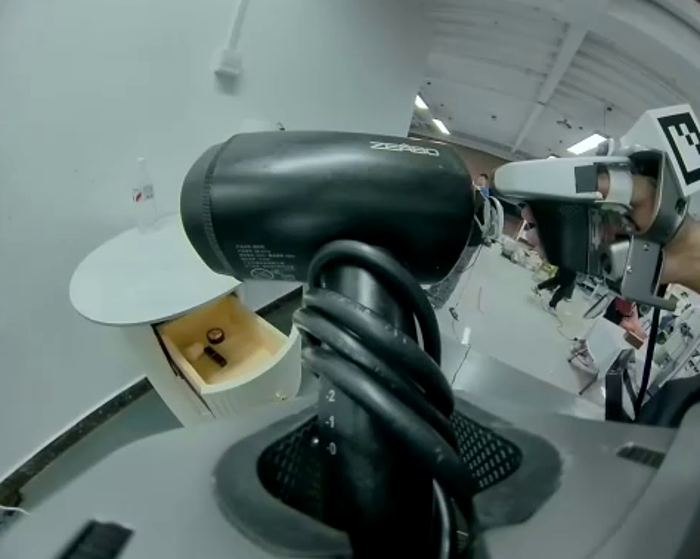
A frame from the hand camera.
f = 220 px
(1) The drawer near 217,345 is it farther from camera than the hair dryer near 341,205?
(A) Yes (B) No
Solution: (A)
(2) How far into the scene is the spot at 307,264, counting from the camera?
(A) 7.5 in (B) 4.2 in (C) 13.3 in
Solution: (B)
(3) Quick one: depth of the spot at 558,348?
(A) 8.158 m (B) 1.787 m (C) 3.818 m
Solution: (B)
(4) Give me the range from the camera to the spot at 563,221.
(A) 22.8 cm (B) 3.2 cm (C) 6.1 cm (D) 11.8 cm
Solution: (D)
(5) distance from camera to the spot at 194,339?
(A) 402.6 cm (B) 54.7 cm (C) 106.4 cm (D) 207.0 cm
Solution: (B)
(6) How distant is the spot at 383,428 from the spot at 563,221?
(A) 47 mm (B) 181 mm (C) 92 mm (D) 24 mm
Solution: (B)
